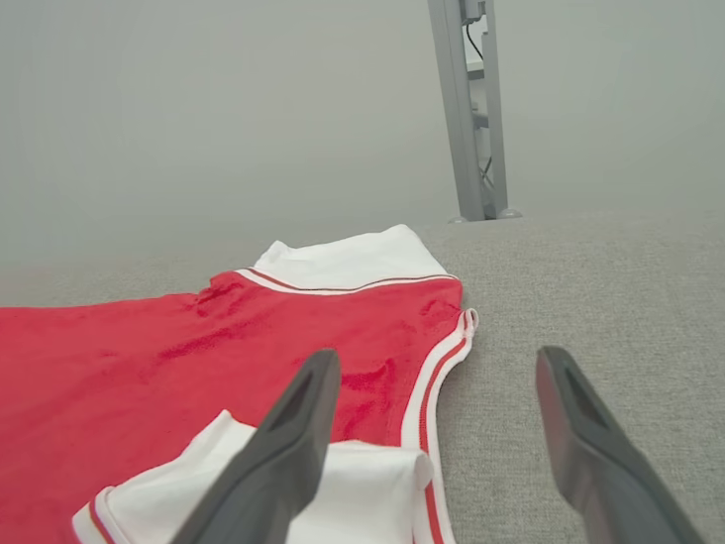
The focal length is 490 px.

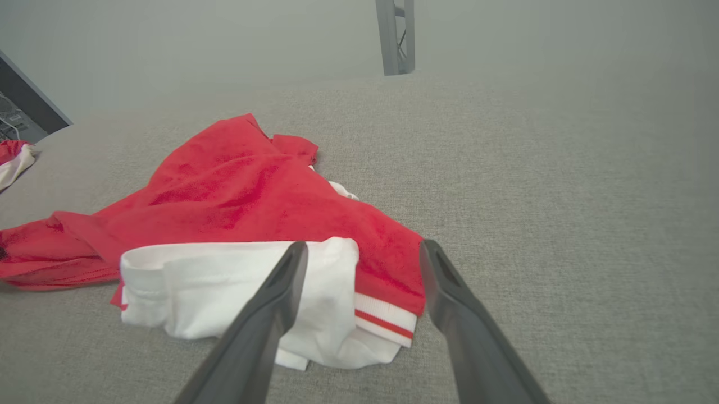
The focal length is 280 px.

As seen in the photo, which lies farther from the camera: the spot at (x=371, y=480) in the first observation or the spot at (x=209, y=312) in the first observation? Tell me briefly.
The spot at (x=209, y=312) in the first observation lies farther out.

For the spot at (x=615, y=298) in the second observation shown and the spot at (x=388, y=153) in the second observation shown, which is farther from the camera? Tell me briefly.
The spot at (x=388, y=153) in the second observation shown lies farther out.

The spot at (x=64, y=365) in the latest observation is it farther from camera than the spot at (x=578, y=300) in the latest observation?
yes

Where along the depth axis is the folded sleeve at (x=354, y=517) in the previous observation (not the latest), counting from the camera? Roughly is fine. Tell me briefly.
Maybe 0.17 metres.

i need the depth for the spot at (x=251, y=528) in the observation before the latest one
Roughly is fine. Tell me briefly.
Approximately 0.07 metres.

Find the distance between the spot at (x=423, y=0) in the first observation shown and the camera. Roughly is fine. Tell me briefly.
Close to 0.57 metres.

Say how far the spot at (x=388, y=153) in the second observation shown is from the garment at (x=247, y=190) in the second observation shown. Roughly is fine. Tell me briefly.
I get 0.13 metres.

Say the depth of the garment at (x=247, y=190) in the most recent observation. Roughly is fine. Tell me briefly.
About 0.17 metres.

